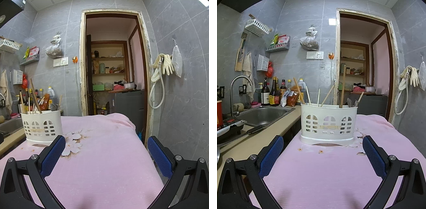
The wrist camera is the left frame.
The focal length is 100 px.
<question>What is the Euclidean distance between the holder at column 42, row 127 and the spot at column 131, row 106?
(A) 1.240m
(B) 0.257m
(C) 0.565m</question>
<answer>A</answer>
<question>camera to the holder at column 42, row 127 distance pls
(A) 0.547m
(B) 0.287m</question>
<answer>B</answer>
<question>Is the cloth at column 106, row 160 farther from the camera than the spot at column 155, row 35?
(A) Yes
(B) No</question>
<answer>B</answer>
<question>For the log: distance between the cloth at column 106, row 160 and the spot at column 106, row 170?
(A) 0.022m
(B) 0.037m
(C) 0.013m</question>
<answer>B</answer>
